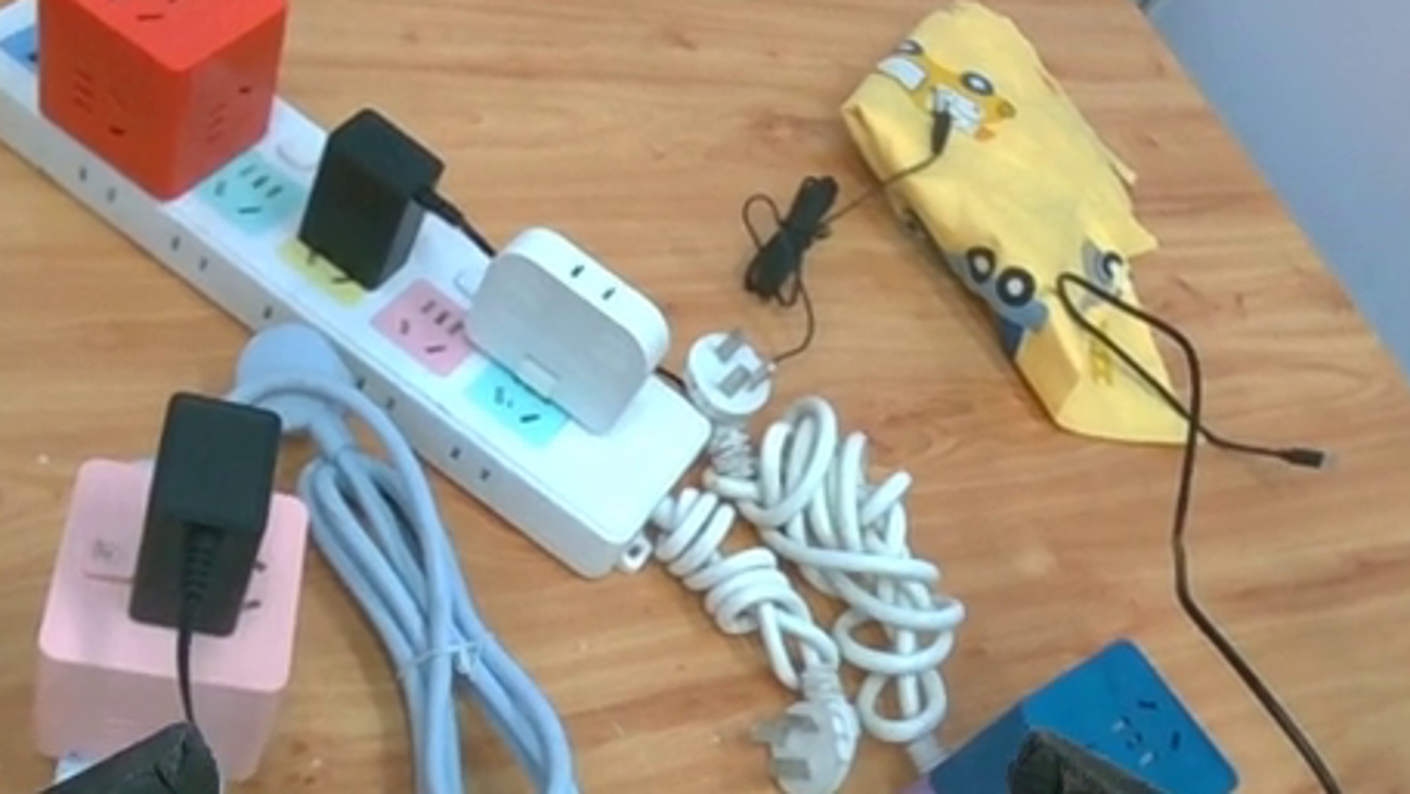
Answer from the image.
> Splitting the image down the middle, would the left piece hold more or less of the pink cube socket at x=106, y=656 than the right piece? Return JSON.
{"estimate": "more"}
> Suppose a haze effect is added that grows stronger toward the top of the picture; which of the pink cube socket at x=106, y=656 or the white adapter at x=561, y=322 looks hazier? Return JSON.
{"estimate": "the white adapter"}
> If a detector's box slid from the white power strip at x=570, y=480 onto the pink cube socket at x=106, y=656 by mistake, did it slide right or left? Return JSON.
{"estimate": "left"}
